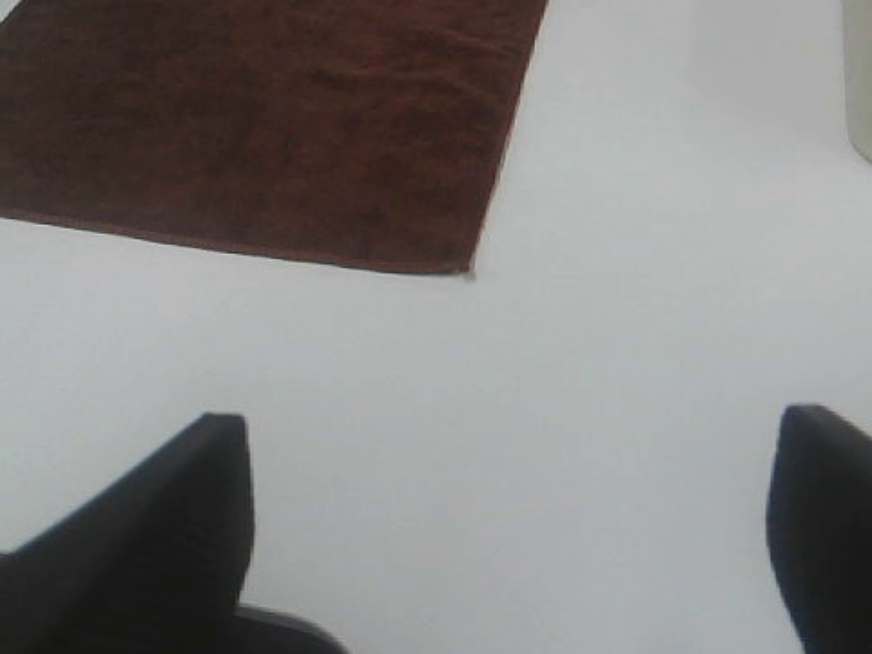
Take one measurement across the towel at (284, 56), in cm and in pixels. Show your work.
Actual size: about 33.6 cm
Edge pixels: (4, 21), (520, 87)
Size in pixels = sqrt((520 - 4)^2 + (87 - 21)^2) = 520 px
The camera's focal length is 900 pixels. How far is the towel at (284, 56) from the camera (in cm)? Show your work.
Distance = focal length * actual size / size in pixels = 900 * 33.6 / 520 = 58.2 cm
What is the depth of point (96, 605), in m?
0.078
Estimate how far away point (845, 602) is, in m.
0.099
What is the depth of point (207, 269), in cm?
45.2
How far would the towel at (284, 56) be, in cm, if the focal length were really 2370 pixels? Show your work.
Distance = focal length * actual size / size in pixels = 2370 * 33.6 / 520 = 153.1 cm
